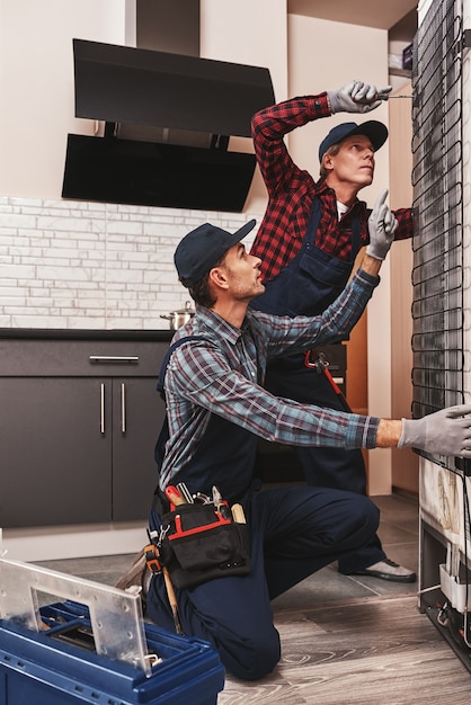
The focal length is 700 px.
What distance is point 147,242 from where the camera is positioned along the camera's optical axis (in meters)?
3.38

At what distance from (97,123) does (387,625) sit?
7.80 feet

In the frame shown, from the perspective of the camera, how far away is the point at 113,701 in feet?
3.12

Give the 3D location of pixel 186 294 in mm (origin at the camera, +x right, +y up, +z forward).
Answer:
(-240, 284, 3432)

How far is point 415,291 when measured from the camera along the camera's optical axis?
6.91 feet

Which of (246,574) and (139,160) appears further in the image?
(139,160)

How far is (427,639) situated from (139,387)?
150 centimetres

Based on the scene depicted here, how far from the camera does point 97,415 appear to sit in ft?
9.34

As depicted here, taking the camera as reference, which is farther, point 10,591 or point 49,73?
point 49,73

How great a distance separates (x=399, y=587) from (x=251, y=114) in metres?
2.07

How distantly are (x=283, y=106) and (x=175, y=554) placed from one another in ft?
4.47

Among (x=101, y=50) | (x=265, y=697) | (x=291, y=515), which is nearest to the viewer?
(x=265, y=697)

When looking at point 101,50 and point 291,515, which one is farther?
point 101,50

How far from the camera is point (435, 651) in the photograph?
1.79m

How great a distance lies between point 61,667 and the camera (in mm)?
1039

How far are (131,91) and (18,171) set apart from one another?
651 mm

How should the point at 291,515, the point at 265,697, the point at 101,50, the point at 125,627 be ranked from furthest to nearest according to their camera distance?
the point at 101,50, the point at 291,515, the point at 265,697, the point at 125,627

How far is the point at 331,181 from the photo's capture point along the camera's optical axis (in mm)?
2324

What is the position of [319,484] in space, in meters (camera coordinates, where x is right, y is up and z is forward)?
(0.29, -0.46, 2.45)

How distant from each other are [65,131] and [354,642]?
2510mm

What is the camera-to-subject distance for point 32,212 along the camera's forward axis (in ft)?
10.5

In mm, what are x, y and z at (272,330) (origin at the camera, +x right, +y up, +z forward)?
(111, 67, 2123)

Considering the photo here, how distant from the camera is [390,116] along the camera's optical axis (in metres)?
4.12
